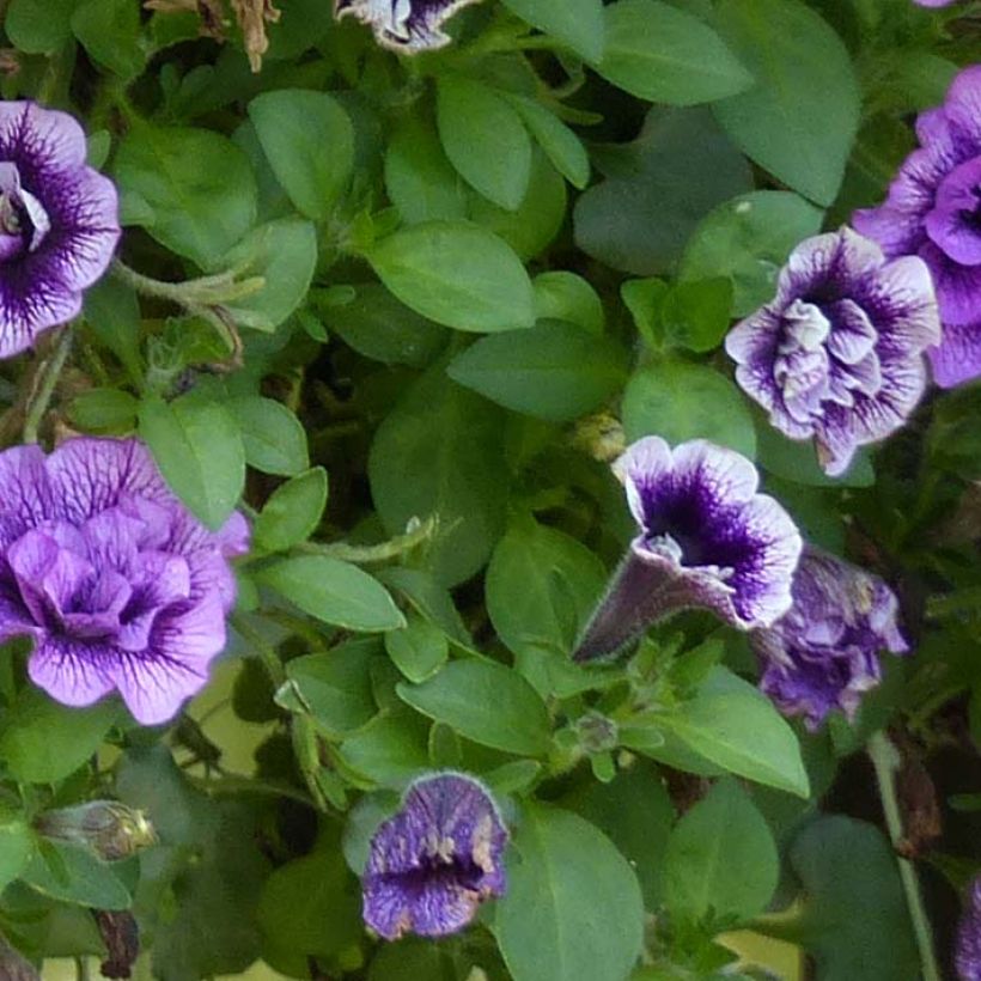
The true length of the unopened bud seen at (99,828), not its pixel size, is 1.1 inches.
The true length of the green leaf seen at (443,473), not its pixel size, is 2.1 inches.
A gripper closing on the green leaf seen at (443,473) needs an opening of about 1.3 inches.
